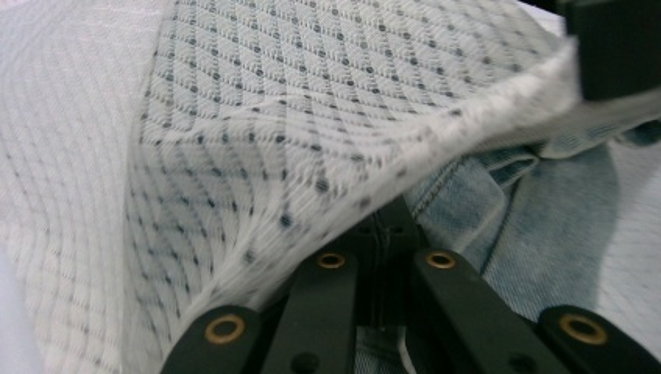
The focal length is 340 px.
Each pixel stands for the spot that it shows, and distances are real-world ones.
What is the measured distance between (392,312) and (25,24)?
0.333 meters

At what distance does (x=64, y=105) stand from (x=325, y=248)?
20.5 centimetres

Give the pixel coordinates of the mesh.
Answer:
(312, 133)

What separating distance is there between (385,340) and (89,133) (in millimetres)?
186

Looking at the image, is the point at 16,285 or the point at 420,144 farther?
the point at 16,285

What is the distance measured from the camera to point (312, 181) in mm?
69

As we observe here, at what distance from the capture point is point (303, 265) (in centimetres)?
7.1

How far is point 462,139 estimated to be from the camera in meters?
0.075

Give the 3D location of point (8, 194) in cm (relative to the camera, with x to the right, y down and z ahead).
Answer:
(-15.1, 0.3, 15.8)

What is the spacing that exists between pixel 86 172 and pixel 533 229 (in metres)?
0.209

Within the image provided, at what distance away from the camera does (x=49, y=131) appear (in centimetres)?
18.3

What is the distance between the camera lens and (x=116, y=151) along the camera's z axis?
17.6 cm

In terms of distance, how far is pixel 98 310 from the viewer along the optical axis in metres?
0.127

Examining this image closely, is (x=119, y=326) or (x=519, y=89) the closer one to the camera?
(x=519, y=89)

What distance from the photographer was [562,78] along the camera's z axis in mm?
68

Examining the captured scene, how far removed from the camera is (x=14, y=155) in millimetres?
172

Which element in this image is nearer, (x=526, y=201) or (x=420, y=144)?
(x=420, y=144)

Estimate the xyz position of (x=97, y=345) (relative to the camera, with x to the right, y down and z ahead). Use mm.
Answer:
(-83, 56, 120)
